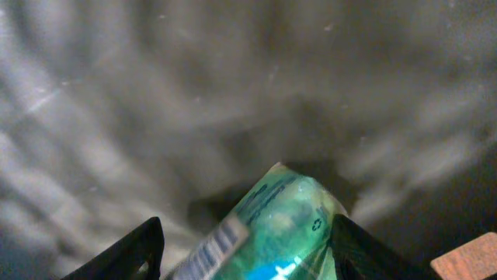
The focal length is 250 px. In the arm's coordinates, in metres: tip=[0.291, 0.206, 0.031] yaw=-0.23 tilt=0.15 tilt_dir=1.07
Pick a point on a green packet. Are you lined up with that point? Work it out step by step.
Green packet: pixel (266, 242)
Going straight down, the gripper lands at: (246, 229)
Error right in the picture ≈ 0.006 m
Error up in the picture ≈ 0.005 m, ignoring height (the point only appears below the landing spot because of the viewpoint)
Picture right, in the arm's axes = (cos(yaw), sin(yaw)) = (cos(-0.23), sin(-0.23)) = (0.974, -0.228)
Picture up, in the arm's axes = (-sin(yaw), cos(yaw)) = (0.228, 0.974)
Move = error right × picture right + error up × picture up = 0.006 × (0.974, -0.228) + 0.005 × (0.228, 0.974) = (0.007, 0.004) m
Target = tip + move = (0.291, 0.206) + (0.007, 0.004) = (0.298, 0.210) m
Length of the move = √(0.007² + 0.004²) = 0.008 m
Lined up (within 0.02 m)? 0.008 < 0.02, so yes
